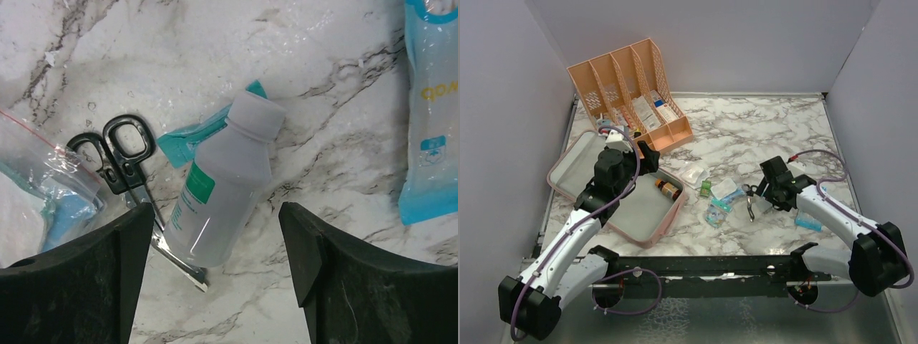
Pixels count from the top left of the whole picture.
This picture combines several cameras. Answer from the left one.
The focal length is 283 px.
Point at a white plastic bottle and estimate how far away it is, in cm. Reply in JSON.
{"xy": [221, 182], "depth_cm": 14.5}
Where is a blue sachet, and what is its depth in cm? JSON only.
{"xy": [429, 107], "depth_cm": 15.5}
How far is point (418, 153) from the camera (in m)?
0.165
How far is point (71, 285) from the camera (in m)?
0.071
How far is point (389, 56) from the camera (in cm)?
15.9
